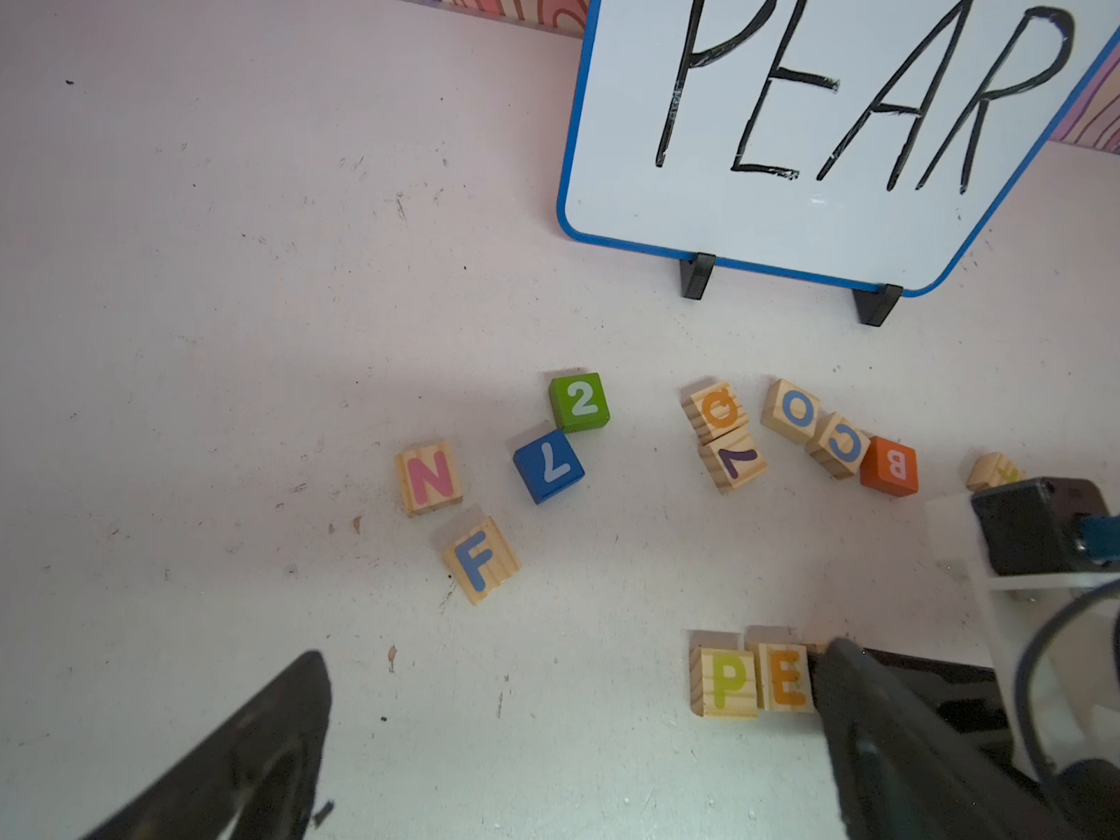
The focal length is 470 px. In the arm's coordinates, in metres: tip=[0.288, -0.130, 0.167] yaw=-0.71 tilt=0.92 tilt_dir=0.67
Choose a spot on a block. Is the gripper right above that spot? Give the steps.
Block: at (550, 470)
Where the gripper would land: (481, 659)
Gap right in the image ≈ 0.031 m
Gap up in the image ≈ 0.087 m
Image right, in the arm's axes = (cos(yaw), sin(yaw)) = (cos(-0.71), sin(-0.71)) = (0.758, -0.652)
Image up, in the arm's axes = (-sin(yaw), cos(yaw)) = (0.652, 0.758)
Move = gap right × image right + gap up × image up = 0.031 × (0.758, -0.652) + 0.087 × (0.652, 0.758) = (0.080, 0.046) m
Target = tip + move = (0.288, -0.130) + (0.080, 0.046) = (0.368, -0.084) m
Length of the move = √(0.080² + 0.046²) = 0.092 m
Lined up (within 0.02 m)? 0.092 ≥ 0.02, so no
